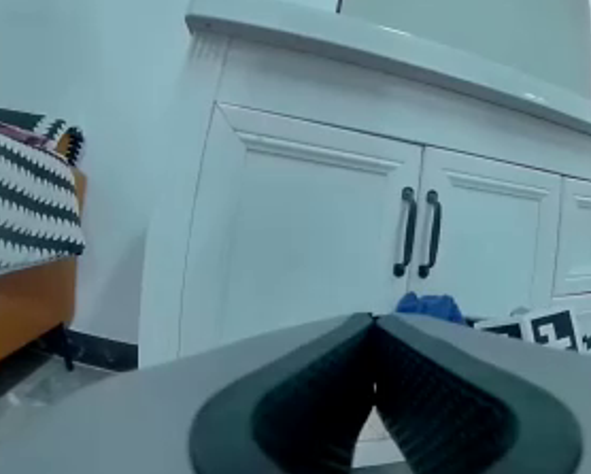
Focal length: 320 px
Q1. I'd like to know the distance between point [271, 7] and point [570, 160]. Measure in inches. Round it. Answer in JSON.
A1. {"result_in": 23}

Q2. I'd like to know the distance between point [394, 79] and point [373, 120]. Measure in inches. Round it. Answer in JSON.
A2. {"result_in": 3}

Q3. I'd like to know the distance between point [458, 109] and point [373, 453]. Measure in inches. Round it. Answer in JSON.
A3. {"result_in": 21}

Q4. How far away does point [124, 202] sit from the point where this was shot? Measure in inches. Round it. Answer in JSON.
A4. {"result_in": 34}

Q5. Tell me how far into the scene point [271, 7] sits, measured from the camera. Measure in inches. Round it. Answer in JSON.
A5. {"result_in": 13}

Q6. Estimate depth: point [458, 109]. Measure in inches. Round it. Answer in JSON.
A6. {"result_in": 16}

